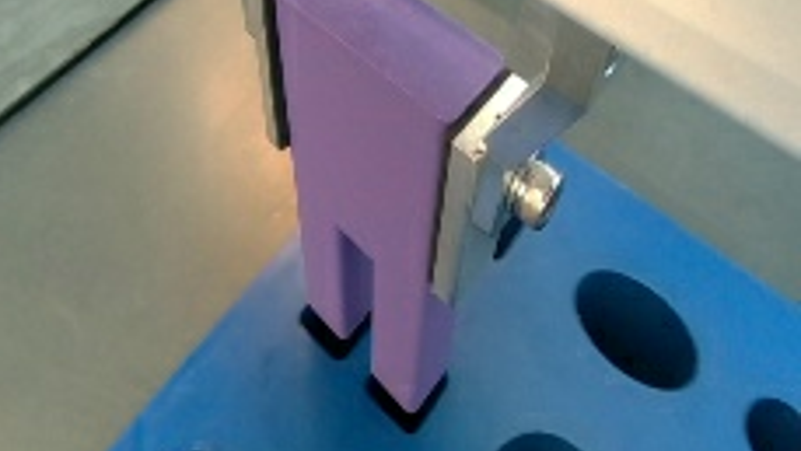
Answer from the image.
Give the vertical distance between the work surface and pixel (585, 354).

0.050 meters.

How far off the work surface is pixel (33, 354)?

0.000 meters.

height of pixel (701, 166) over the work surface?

0.000 meters.

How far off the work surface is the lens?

0.223 meters.

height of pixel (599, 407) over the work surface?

0.050 meters.

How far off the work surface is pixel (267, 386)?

0.050 meters.

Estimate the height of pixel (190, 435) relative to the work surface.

0.049 meters.

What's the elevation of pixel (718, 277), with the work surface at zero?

0.050 meters.

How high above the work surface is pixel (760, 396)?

0.050 meters.

